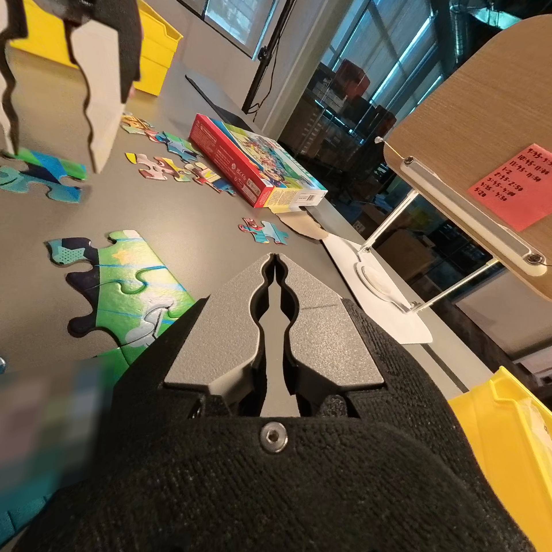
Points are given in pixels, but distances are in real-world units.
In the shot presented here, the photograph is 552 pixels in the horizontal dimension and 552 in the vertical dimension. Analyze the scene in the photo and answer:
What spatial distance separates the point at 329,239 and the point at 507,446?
1.116 feet

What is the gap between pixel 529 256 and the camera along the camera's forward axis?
0.810ft

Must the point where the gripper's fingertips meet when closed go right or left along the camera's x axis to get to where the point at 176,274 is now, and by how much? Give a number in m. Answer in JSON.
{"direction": "left", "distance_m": 0.082}

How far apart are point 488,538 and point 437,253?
426.7cm

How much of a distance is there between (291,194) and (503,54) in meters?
0.327

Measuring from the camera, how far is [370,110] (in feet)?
13.137

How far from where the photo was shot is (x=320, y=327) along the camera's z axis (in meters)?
0.082

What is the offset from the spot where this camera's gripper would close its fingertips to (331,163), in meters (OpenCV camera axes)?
(1.027, -2.053, 4.099)

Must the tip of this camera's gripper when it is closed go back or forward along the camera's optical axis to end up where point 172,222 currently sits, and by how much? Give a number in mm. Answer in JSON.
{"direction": "forward", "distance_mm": 79}

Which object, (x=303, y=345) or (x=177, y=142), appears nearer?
(x=303, y=345)

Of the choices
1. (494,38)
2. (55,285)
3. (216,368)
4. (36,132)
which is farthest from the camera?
(494,38)

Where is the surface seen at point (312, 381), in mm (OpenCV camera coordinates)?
(11, 31, 68)

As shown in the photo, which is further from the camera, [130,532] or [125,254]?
[125,254]

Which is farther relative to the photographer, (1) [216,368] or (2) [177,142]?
(2) [177,142]

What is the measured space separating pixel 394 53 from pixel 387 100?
26.00 inches

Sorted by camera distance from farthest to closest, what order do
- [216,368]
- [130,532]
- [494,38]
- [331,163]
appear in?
[331,163] > [494,38] > [216,368] > [130,532]

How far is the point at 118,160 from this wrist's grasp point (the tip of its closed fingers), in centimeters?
22.3

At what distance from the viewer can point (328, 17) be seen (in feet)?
8.764

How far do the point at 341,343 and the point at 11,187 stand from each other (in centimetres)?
24.3

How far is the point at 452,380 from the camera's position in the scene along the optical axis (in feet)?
1.081

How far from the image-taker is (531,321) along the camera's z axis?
286.8 cm

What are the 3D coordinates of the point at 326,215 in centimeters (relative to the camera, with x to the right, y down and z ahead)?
(11.3, -13.5, 51.6)

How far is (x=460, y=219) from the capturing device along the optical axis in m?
0.295

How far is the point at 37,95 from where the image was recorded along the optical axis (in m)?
0.247

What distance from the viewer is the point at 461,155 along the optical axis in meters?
0.313

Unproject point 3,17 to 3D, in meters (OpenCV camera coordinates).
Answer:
(-0.152, -0.144, 0.129)

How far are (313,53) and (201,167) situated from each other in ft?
12.026
